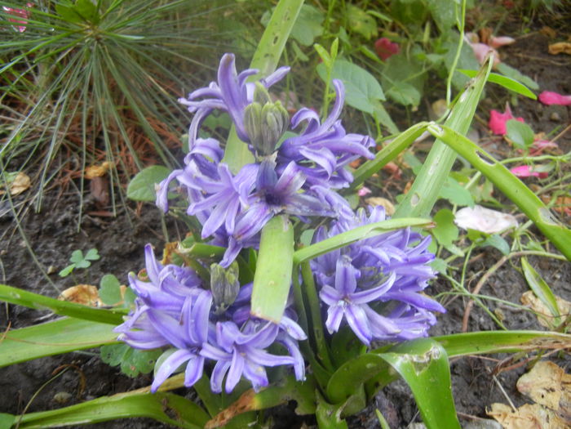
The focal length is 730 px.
Q: distance camera pixel (179, 274)
A: ~13.2 inches
Q: The purple hyacinth flower located at (376, 282) is how far from the camera?
A: ~13.5 inches
Q: In three-dimensional space, how far apart are the hyacinth bloom located at (274, 165) and the curved green leaf located at (356, 237)?
A: ~1.9 inches
Q: What's the z-distance of the hyacinth bloom located at (274, 165) from the camera?
A: ~12.7 inches
Q: Give me the difference in range between the green leaf located at (441, 154) and the curved green leaf located at (356, 237), the first being farther.
A: ~3.3 inches
Q: What's the distance to the hyacinth flower cluster located at (236, 225) from the camera position?
A: ~12.5 inches
Q: How far does the purple hyacinth flower located at (376, 282) sit from the green leaf located at (441, 154)?
A: ~3.8 inches
